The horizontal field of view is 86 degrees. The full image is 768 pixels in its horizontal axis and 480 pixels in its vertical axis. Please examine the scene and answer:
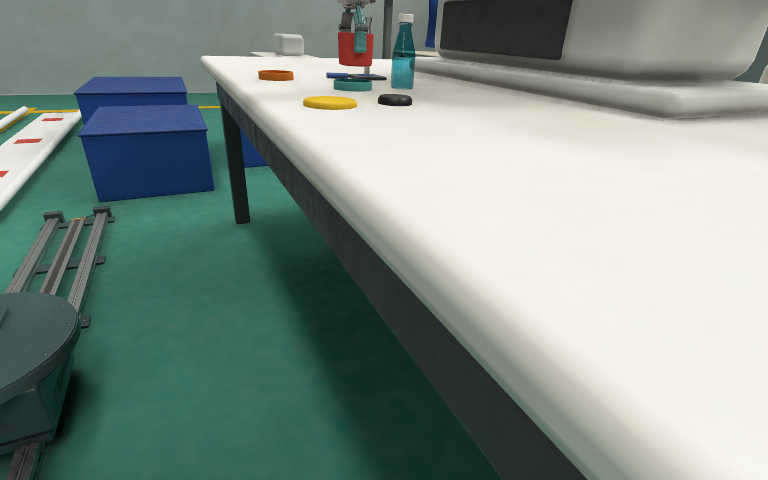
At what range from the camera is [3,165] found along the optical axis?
276.4 centimetres

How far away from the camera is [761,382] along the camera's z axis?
166mm

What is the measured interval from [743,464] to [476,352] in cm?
11.2

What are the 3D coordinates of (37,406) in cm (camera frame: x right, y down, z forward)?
(-74.3, 35.7, 88.8)

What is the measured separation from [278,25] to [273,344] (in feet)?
20.770

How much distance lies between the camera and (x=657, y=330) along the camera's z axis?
194mm

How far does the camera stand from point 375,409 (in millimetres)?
1108

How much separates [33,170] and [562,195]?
319.1 centimetres

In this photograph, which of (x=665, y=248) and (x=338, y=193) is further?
(x=338, y=193)

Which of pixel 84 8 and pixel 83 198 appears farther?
pixel 84 8

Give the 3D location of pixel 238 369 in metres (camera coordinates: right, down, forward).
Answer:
(-0.427, 0.380, 1.216)

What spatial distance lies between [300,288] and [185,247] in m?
0.645

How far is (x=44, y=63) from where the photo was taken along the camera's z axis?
5383 mm

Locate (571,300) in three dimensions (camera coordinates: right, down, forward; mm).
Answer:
(97, 31, 213)

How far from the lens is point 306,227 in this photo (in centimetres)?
211.2

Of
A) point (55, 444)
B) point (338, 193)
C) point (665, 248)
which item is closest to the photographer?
point (665, 248)

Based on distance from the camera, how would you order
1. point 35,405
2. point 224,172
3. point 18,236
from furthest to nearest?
point 224,172 > point 18,236 > point 35,405

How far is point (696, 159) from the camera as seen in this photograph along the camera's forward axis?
0.496m

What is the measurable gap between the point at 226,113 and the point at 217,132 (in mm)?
2275

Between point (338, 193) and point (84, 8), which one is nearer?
point (338, 193)

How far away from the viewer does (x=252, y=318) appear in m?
1.433

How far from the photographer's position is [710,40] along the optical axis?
0.870 metres

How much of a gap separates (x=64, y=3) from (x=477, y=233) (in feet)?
23.212
